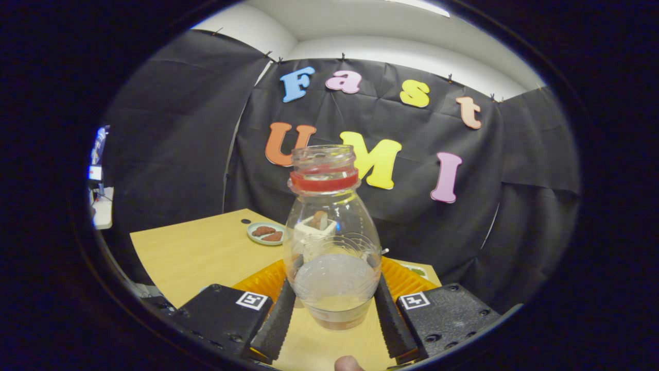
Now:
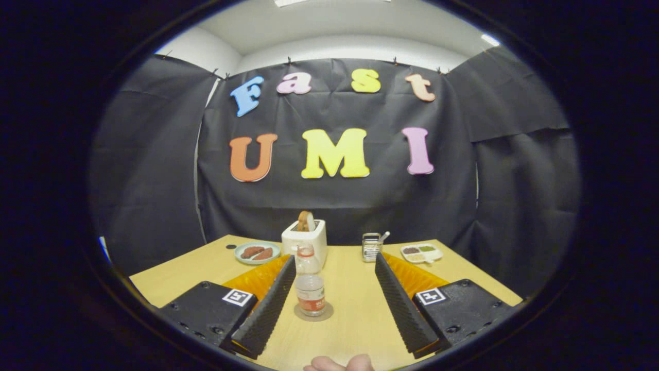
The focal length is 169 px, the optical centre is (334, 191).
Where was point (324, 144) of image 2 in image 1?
[358, 148]
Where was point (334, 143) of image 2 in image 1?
[368, 150]
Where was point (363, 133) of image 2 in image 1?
[399, 146]
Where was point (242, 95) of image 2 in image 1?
[291, 82]
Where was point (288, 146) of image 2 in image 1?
[323, 142]
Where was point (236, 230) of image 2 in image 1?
[255, 206]
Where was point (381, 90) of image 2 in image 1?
[428, 107]
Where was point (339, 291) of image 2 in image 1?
hidden
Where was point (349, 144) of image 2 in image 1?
[382, 154]
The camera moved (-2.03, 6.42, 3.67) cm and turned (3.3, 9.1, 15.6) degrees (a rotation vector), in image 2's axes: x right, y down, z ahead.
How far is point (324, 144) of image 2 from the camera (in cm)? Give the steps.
In image 1: (358, 148)
Lens distortion: too large to triangulate
Depth by eye ≈ 83.9 cm
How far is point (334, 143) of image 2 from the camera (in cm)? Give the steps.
In image 1: (368, 150)
Lens distortion: too large to triangulate
Depth by eye ≈ 84.0 cm
